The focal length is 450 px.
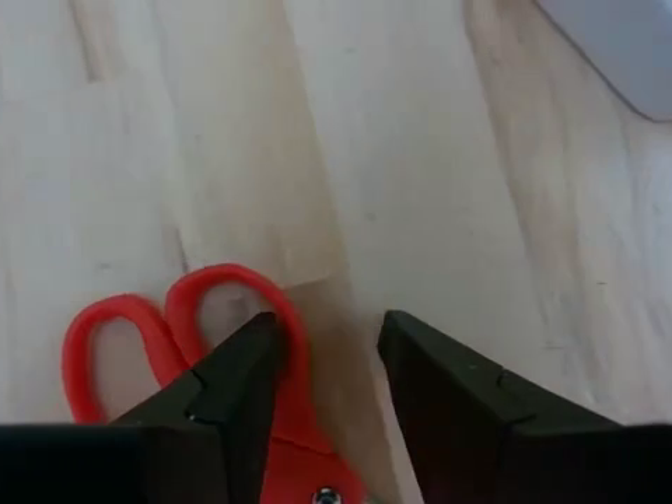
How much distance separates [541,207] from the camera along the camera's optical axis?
10.8cm

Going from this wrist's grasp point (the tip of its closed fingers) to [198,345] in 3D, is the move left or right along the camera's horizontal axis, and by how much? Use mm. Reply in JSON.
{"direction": "left", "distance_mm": 30}

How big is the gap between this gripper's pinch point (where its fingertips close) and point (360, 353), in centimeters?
1.0

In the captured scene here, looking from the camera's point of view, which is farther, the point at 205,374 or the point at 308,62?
the point at 308,62

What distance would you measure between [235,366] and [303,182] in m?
0.045

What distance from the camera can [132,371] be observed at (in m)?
0.097

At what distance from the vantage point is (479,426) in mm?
67

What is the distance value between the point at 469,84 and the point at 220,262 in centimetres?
7.0

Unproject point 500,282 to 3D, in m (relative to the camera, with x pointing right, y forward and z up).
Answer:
(0.037, 0.106, -0.007)

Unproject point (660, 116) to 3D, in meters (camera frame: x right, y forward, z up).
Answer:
(0.074, 0.110, 0.031)

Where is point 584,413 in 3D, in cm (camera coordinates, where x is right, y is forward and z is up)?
(3.4, 6.5, -2.2)

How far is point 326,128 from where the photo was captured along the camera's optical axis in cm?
10.3

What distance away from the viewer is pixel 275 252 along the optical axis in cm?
10.0

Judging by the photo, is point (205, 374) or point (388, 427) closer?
point (205, 374)

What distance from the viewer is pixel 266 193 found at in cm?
10.1

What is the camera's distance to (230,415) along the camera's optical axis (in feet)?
0.193

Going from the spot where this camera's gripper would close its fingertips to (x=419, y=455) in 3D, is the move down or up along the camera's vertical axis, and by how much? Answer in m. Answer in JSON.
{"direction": "down", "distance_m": 0.019}

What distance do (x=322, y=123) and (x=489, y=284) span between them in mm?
52

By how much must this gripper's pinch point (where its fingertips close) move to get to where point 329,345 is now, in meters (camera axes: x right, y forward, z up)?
(-0.002, -0.009, -0.001)

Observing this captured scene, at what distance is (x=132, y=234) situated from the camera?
0.097 meters

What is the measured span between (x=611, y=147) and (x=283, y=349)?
0.089 m

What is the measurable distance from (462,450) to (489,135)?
0.069 metres

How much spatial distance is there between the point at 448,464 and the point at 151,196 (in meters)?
0.079

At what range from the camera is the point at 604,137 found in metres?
0.110
